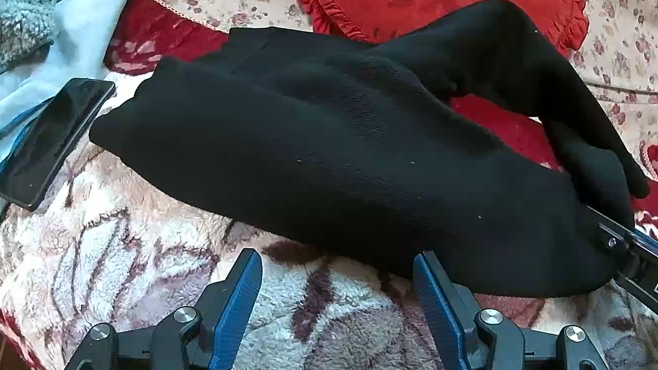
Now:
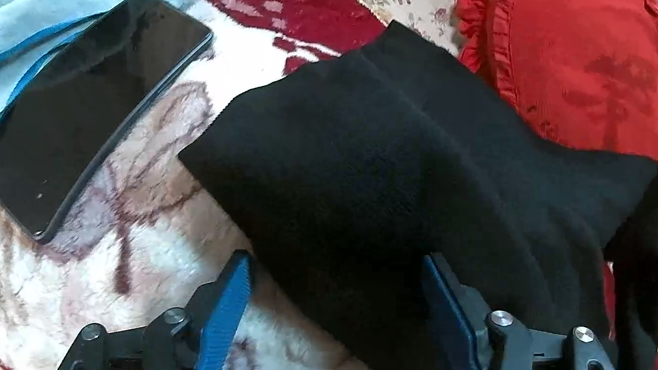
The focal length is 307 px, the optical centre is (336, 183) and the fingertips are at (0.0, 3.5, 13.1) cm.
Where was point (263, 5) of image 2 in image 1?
[148, 60]
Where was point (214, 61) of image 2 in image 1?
[116, 97]
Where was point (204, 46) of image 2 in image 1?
[110, 92]
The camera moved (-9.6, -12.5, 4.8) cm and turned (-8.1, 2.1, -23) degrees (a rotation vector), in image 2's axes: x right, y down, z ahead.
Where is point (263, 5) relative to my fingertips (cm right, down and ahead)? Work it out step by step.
Same point in image 1: (148, 60)
Lens distortion: too large to triangulate
Estimated depth: about 21.7 cm
Right of the camera: about -6.0 cm
Down from the camera: about -14.7 cm
Offset = (right, down, depth) - fingertips = (-6.0, -14.7, 21.7) - (0.0, 3.5, 13.1) = (-6.0, -18.2, 8.6) cm
Would closing now pinch that exact spot? no
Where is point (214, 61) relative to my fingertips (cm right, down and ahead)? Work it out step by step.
Same point in image 1: (116, 97)
Lens distortion: too large to triangulate
Estimated depth: about 16.4 cm
Right of the camera: about -7.4 cm
Down from the camera: about -7.4 cm
Offset = (right, down, depth) - fingertips = (-7.4, -7.4, 16.4) - (0.0, 3.5, 13.1) = (-7.4, -10.9, 3.3) cm
Would closing now pinch that exact spot? no
